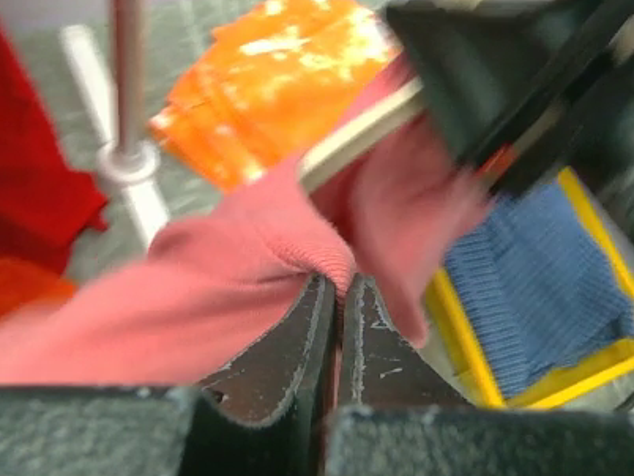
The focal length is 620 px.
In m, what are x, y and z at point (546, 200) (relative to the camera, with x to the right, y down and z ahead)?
(0.274, -0.044, 0.713)

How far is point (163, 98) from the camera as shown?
2.338 ft

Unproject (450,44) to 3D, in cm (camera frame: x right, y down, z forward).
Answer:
(5.1, -7.5, 23.2)

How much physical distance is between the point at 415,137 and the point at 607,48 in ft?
0.314

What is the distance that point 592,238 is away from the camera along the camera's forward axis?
2.258 feet

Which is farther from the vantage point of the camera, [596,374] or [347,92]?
[347,92]

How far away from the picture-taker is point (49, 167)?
60.1cm

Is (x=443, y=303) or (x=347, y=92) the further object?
(x=347, y=92)

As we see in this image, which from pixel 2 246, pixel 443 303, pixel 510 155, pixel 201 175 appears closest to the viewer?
pixel 510 155

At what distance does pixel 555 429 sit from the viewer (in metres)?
0.034

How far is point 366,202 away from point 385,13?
80 millimetres

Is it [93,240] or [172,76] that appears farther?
[172,76]

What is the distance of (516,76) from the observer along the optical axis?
210 mm

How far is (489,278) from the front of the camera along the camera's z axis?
2.139 feet

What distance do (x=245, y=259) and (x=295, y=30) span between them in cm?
66.4

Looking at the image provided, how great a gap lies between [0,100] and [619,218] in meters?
0.578

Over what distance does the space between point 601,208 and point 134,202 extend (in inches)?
19.90

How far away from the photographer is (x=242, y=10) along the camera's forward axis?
31.97 inches

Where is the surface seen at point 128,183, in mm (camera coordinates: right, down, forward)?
(-185, -54, 626)

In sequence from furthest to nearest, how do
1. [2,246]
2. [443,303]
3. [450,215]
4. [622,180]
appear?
[443,303] → [2,246] → [450,215] → [622,180]

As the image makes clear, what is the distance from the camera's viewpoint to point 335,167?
0.759ft

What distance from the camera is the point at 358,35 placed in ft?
2.610

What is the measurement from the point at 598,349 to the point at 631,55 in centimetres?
56.4
